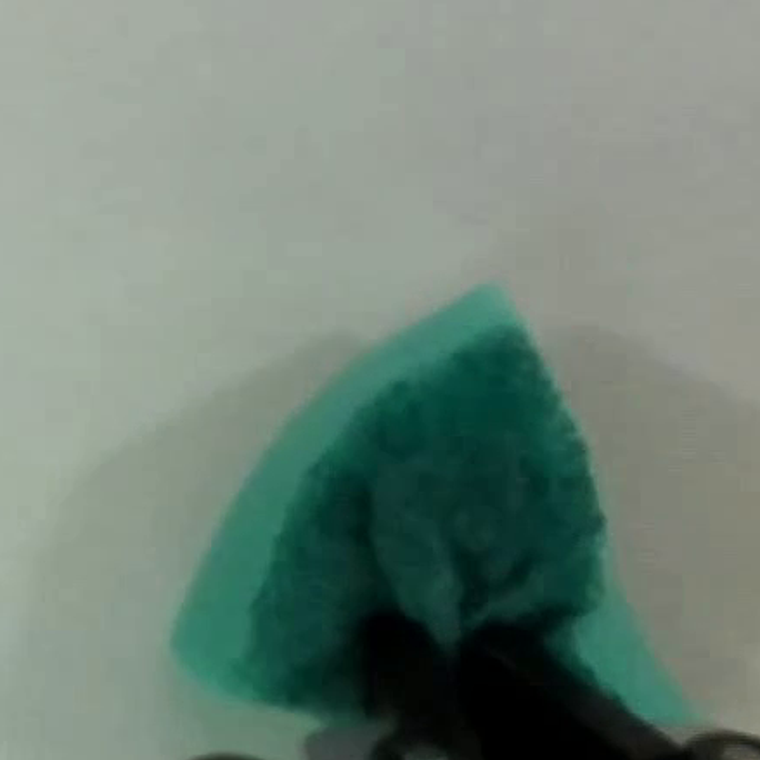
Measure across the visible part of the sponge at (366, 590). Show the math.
Actual size ≈ 6.0 cm
Endpoints: (181, 663), (602, 498)
Size in pixels = sqrt((602 - 181)^2 + (663 - 498)^2) = 452 px
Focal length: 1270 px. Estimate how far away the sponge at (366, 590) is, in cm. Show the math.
Distance from the camera = focal length * actual size / size in pixels = 1270 * 6.0 / 452 = 16.9 cm
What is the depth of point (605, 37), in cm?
16.6
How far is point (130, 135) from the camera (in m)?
0.17
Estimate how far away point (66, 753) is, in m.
0.18
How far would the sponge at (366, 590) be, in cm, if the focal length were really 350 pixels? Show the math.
Distance from the camera = focal length * actual size / size in pixels = 350 * 6.0 / 452 = 4.6 cm
